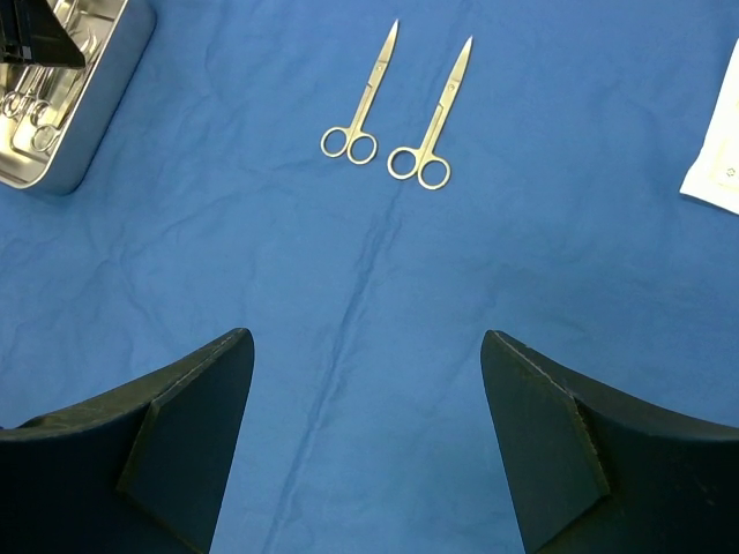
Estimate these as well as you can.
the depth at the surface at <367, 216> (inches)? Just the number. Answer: 14.9
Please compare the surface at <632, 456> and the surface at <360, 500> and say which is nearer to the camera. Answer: surface at <632, 456>
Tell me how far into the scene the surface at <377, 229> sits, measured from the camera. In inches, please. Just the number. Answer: 14.7
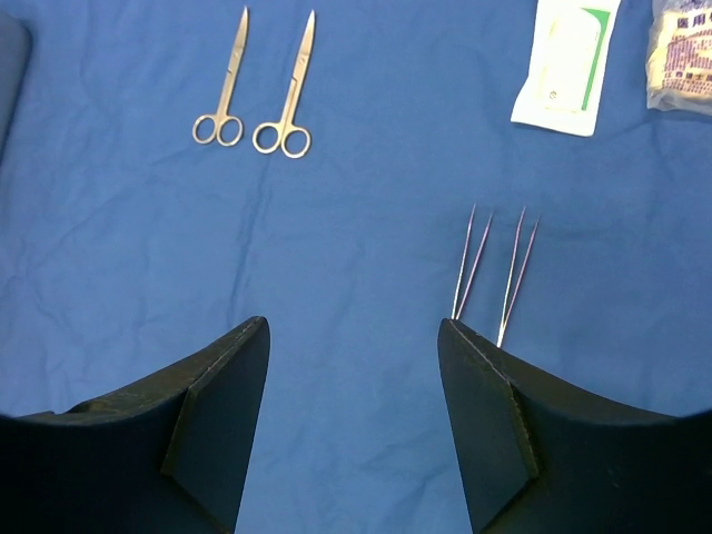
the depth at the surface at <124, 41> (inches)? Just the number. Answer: 17.5
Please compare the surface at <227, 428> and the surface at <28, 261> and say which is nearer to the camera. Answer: surface at <227, 428>
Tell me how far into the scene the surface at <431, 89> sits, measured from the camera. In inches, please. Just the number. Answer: 14.1
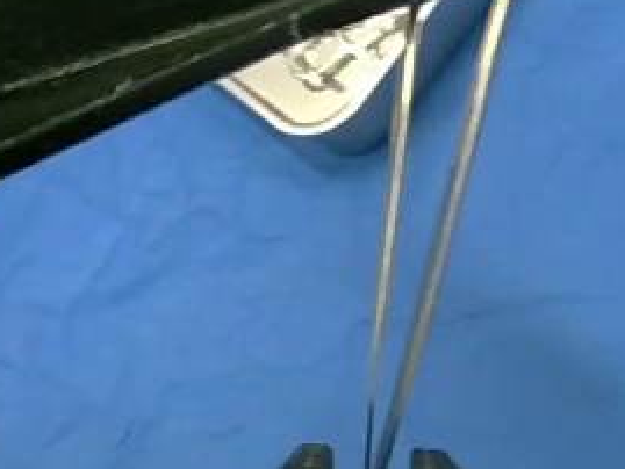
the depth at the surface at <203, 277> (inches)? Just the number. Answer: 18.3
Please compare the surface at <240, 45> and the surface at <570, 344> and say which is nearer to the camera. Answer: surface at <240, 45>
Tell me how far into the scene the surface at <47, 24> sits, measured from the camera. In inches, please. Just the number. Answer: 3.9
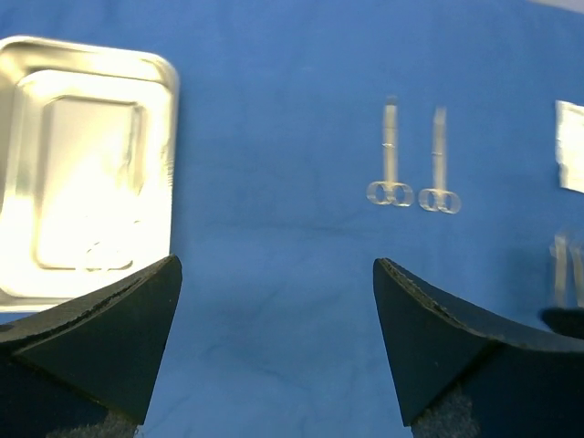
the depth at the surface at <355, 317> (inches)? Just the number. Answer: 15.7
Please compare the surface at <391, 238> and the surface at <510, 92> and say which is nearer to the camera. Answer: surface at <391, 238>
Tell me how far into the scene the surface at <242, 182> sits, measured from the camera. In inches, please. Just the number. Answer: 15.3
